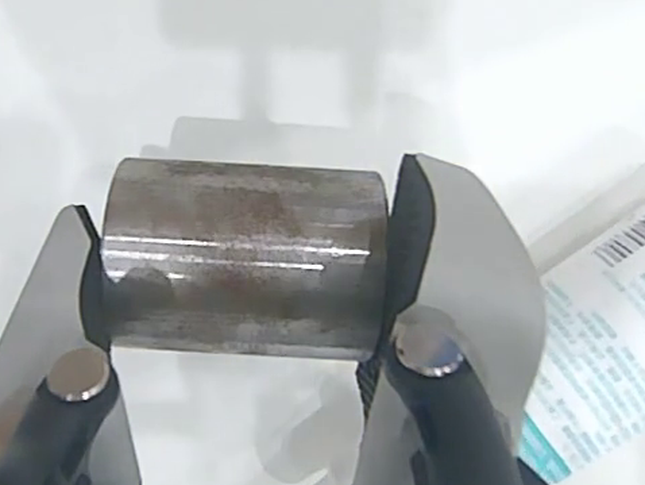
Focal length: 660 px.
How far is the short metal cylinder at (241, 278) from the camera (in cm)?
11.6
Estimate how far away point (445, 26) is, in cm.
15.5
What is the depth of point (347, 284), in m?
0.11
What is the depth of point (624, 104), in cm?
15.5
